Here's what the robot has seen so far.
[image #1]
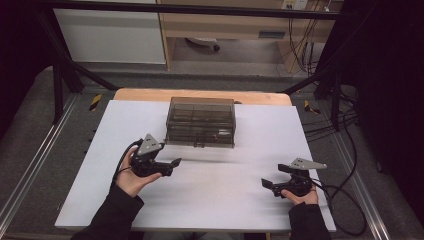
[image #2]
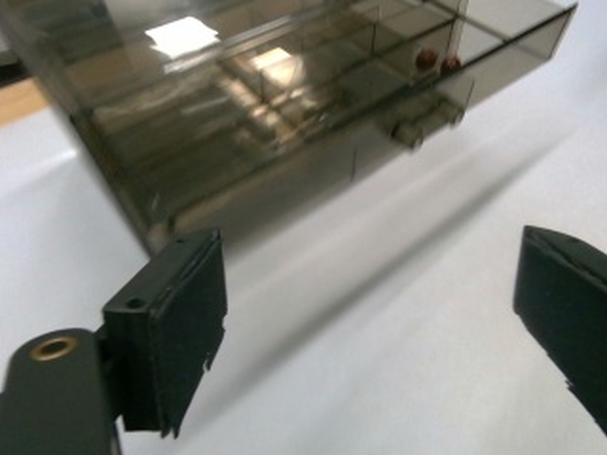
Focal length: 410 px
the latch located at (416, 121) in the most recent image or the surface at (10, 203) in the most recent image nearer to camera The latch located at (416, 121) in the most recent image.
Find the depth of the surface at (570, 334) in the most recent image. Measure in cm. Around 7.6 centimeters.
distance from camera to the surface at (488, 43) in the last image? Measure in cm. Around 24.0 centimeters.
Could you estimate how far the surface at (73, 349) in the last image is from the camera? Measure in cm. Around 6.4 centimeters.
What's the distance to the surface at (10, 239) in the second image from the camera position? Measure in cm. Around 24.7 centimeters.
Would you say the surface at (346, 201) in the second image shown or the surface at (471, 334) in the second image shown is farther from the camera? The surface at (346, 201) in the second image shown.
